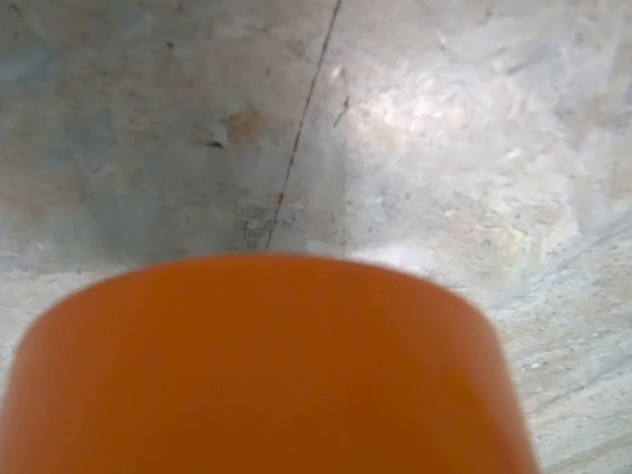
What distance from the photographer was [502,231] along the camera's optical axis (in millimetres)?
123

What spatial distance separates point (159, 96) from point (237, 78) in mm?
15

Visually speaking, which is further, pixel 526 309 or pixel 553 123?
pixel 526 309

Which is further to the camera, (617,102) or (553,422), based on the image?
(553,422)

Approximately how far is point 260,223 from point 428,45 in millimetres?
49

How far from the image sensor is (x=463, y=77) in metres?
0.095

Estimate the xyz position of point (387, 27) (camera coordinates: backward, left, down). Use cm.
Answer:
(-8.7, -1.2, -3.5)

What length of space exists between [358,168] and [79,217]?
0.064 meters

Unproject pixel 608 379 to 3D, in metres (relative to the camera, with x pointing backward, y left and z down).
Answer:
(-0.177, -0.103, 0.048)

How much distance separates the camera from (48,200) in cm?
9.7

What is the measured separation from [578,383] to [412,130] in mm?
127

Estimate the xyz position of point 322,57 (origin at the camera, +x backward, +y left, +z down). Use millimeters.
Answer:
(-88, -1, -30)

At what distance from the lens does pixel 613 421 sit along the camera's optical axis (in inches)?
7.84

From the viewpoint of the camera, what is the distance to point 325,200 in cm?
10.8

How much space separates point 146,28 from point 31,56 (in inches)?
0.83

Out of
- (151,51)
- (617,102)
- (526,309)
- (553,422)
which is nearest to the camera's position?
(151,51)

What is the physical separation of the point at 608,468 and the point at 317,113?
23.0 centimetres

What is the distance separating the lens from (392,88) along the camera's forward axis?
94mm

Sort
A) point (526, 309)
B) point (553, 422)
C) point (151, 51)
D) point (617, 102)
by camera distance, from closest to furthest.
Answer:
point (151, 51)
point (617, 102)
point (526, 309)
point (553, 422)

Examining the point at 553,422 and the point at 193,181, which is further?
the point at 553,422

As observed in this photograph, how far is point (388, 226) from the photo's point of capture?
4.58 inches

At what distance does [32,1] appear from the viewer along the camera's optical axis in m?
0.074

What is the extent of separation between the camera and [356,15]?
84mm
